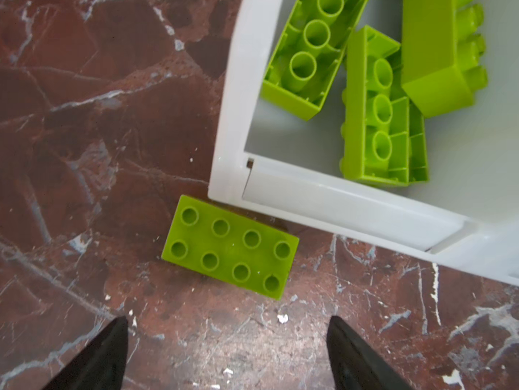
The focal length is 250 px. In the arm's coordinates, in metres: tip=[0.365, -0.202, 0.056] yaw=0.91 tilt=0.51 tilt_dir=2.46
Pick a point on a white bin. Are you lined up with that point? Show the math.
White bin: pixel (231, 134)
Spot straight below the gripper: (223, 290)
Offset right in the picture ≈ 0.001 m
Offset up in the picture ≈ 0.069 m
Picture right, in the arm's axes = (cos(yaw), sin(yaw)) = (cos(0.91), sin(0.91)) = (0.614, 0.790)
Picture up, in the arm's axes = (-sin(yaw), cos(yaw)) = (-0.790, 0.614)
Move = offset right × picture right + offset up × picture up = 0.001 × (0.614, 0.790) + 0.069 × (-0.790, 0.614) = (-0.054, 0.043) m
Target = tip + move = (0.365, -0.202) + (-0.054, 0.043) = (0.311, -0.159) m
Length of the move = √((-0.054)² + 0.043²) = 0.069 m
Lined up (within 0.02 m)? 0.069 ≥ 0.02, so no
